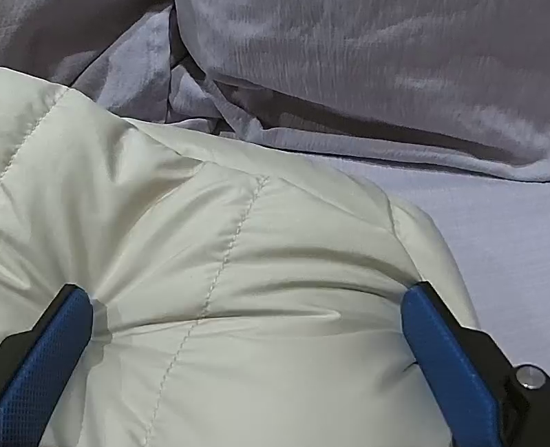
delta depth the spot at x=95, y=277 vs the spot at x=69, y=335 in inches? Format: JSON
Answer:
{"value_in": 0.8}
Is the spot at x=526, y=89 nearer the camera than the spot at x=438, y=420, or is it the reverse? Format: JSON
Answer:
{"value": "spot at x=438, y=420"}
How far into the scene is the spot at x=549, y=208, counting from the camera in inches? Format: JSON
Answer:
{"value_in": 7.6}
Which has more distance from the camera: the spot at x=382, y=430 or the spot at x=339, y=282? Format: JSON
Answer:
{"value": "spot at x=339, y=282"}
